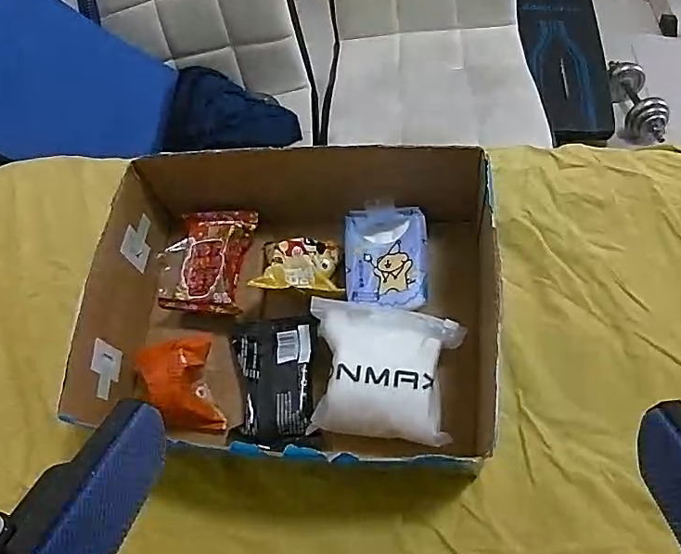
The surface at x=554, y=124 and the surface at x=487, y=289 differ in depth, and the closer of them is the surface at x=487, y=289.
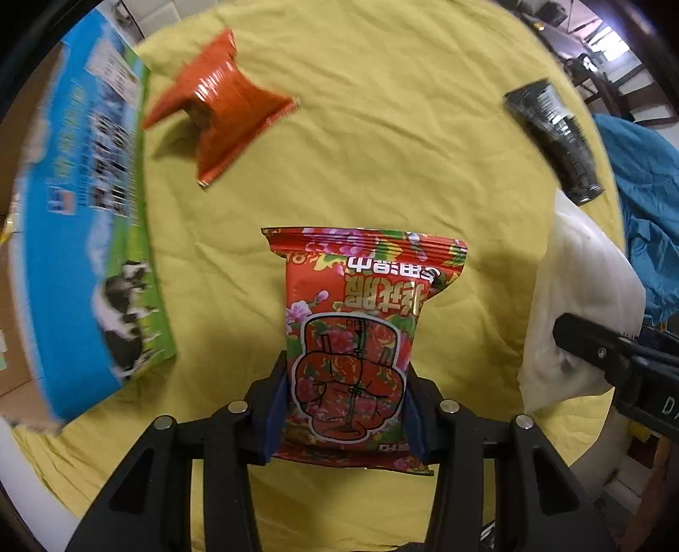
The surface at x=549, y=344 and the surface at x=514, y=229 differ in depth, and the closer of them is the surface at x=549, y=344.
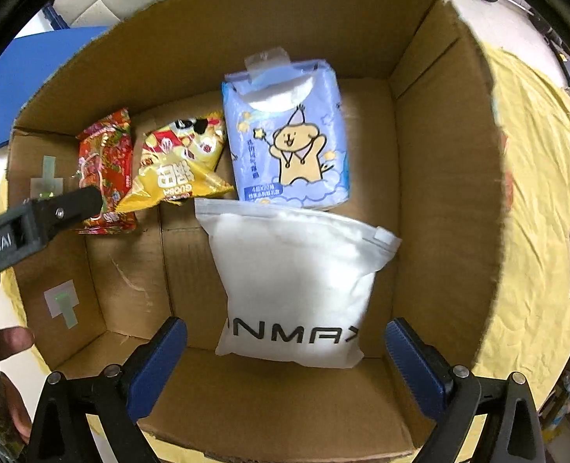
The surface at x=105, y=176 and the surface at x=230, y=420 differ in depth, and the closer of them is the surface at x=230, y=420.
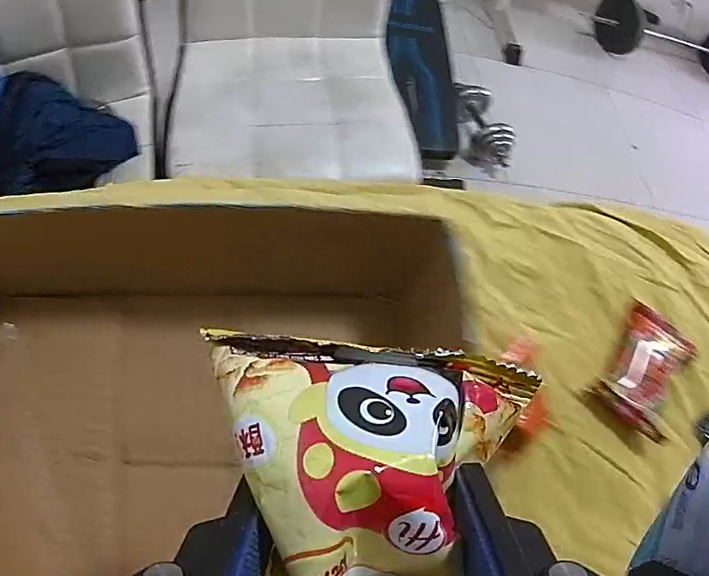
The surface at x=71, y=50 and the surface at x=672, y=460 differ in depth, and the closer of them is the surface at x=672, y=460.
